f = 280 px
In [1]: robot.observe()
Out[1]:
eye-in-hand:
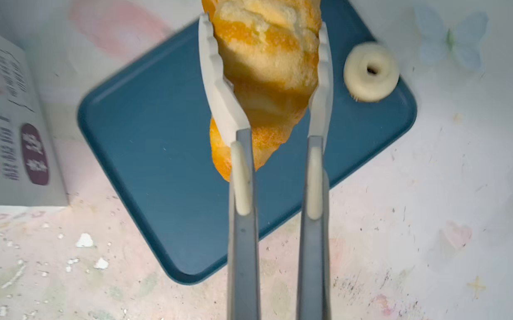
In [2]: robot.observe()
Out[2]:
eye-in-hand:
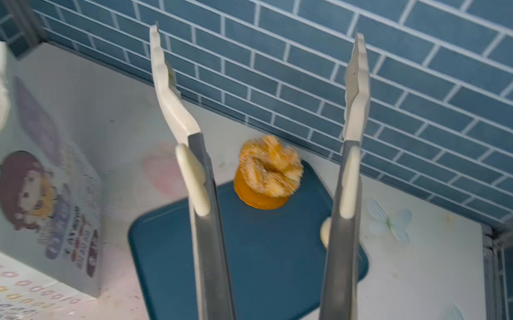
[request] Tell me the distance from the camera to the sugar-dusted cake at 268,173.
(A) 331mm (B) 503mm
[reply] B
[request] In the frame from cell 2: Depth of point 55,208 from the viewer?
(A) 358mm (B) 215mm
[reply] A
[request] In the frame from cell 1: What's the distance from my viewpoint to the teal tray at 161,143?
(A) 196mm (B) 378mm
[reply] B
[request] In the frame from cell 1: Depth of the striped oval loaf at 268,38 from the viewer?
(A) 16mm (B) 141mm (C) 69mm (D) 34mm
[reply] B
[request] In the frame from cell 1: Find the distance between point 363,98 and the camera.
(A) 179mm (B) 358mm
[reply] B
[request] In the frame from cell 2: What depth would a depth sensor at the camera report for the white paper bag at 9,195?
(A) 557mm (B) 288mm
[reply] B
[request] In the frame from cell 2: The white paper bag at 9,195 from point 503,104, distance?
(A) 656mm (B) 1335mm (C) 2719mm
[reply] A
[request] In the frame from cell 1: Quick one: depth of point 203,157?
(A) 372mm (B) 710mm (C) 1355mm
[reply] A
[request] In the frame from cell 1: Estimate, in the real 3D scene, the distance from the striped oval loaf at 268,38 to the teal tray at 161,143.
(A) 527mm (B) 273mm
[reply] B
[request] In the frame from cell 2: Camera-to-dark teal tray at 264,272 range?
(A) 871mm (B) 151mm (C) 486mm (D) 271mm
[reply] C
